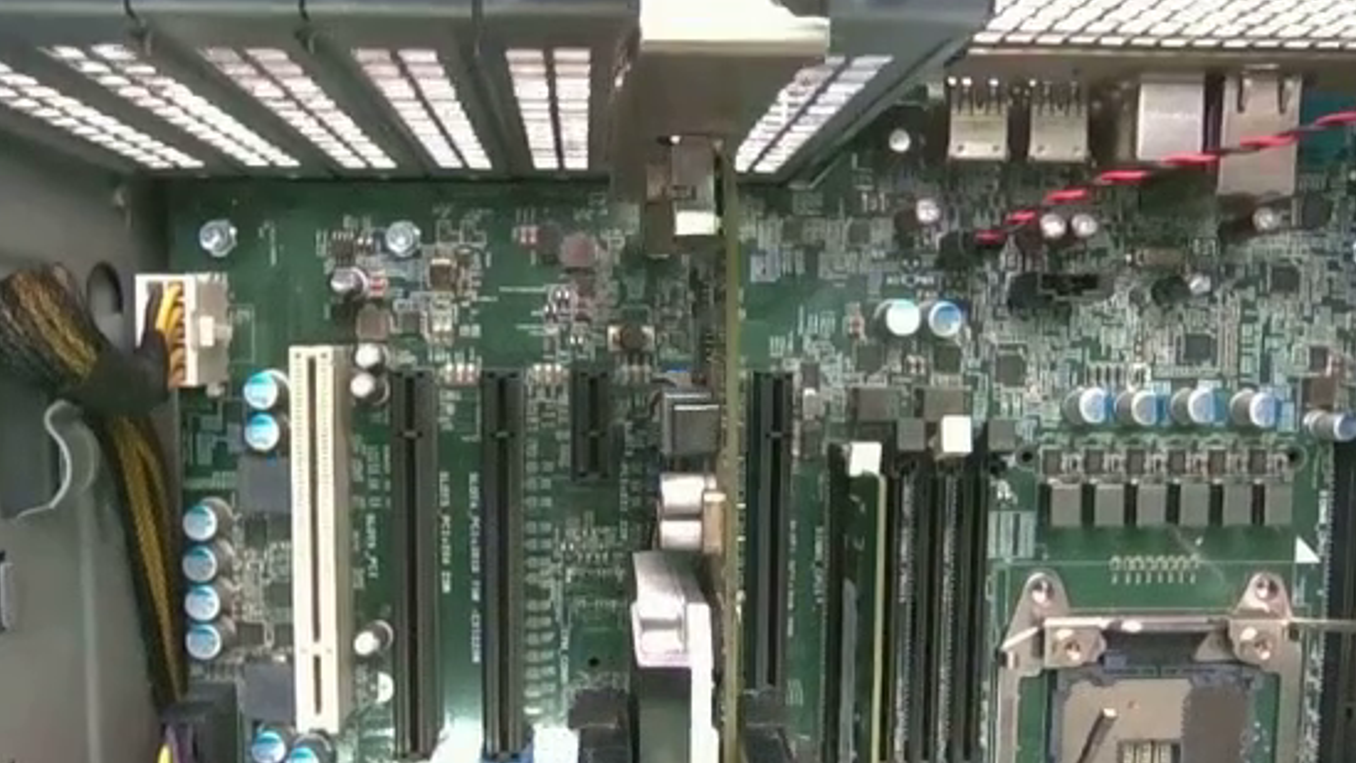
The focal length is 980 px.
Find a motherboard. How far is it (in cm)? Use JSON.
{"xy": [1036, 430], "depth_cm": 23.0}
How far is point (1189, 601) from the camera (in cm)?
23.4
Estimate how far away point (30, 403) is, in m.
0.173
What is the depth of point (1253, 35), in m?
0.183
